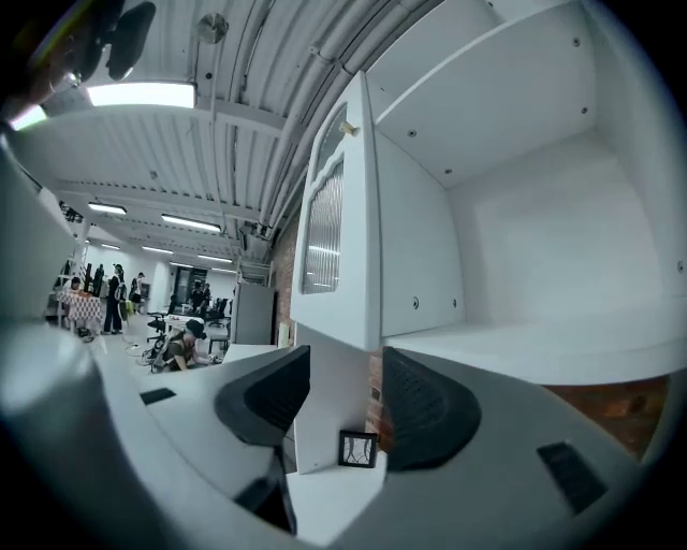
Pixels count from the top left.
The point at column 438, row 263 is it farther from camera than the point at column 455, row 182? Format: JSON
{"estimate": false}
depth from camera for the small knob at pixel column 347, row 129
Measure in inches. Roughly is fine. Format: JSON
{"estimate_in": 9}
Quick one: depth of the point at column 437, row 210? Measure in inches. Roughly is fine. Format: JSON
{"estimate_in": 11}
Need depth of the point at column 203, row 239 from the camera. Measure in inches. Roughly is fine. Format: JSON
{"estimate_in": 127}
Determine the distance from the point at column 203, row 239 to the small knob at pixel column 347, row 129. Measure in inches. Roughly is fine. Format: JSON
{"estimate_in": 182}
